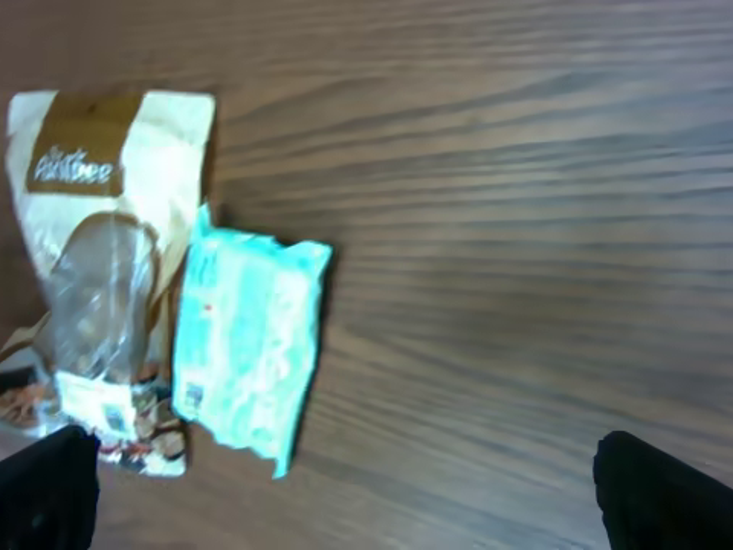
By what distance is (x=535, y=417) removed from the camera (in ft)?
0.701

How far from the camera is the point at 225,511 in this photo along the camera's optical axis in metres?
0.298

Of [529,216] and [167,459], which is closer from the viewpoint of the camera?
[529,216]

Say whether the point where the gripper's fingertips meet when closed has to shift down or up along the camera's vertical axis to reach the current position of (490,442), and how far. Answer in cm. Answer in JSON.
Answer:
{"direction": "down", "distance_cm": 4.1}

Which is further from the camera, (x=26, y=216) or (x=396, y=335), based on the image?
(x=26, y=216)

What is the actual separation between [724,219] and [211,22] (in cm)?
25.7

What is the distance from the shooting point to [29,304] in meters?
0.361

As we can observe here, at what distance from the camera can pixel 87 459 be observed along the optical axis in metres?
0.092

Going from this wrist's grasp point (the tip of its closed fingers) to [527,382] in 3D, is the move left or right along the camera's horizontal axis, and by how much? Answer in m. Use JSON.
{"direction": "right", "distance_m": 0.071}

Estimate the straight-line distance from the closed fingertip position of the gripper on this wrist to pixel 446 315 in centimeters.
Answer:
13.7

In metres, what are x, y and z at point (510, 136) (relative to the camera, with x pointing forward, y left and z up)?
(0.206, -0.060, 0.057)

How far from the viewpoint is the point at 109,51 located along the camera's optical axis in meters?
0.300

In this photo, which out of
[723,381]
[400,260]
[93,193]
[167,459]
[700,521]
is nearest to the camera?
[700,521]

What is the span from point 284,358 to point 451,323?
0.083 meters

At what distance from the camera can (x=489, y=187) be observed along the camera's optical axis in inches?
8.33

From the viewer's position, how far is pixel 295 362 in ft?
0.803

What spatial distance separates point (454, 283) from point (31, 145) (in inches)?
10.20

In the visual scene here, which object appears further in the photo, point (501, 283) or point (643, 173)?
point (501, 283)

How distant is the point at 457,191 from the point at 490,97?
0.041 metres

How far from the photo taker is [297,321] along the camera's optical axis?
0.237m

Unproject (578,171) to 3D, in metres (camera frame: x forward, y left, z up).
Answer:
(0.197, -0.084, 0.041)

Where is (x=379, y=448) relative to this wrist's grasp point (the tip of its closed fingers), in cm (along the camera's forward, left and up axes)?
(15.3, -0.8, -5.2)

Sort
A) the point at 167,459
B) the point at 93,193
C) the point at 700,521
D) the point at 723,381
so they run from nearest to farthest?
the point at 700,521, the point at 723,381, the point at 93,193, the point at 167,459

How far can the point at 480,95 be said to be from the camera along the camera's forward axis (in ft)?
0.687

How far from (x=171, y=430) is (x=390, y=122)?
21.5 centimetres

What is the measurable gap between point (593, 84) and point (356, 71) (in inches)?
4.07

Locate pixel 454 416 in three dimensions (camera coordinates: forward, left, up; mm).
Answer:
(229, -41, -65)
